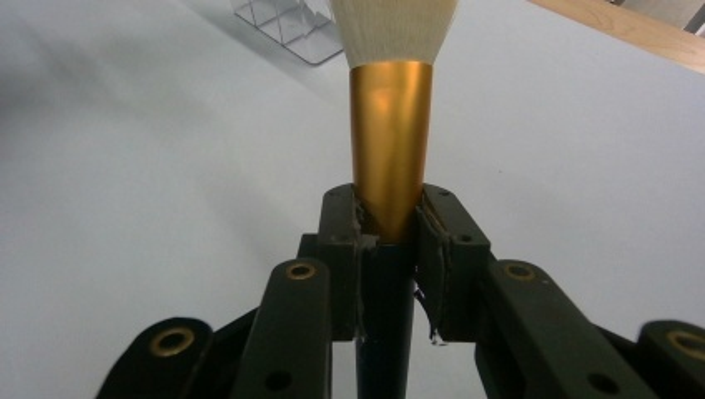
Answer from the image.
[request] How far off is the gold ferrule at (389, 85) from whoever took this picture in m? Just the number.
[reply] 0.077
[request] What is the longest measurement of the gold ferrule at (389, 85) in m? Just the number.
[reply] 0.040
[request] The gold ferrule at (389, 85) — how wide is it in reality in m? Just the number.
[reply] 0.016
